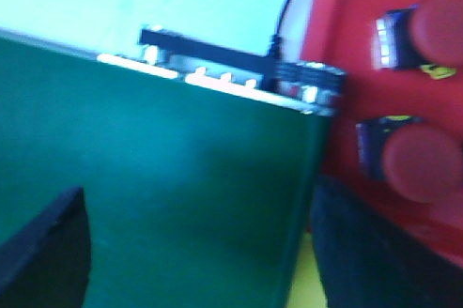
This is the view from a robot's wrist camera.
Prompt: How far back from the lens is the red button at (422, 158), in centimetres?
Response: 22.7

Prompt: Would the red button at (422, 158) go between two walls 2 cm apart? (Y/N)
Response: N.

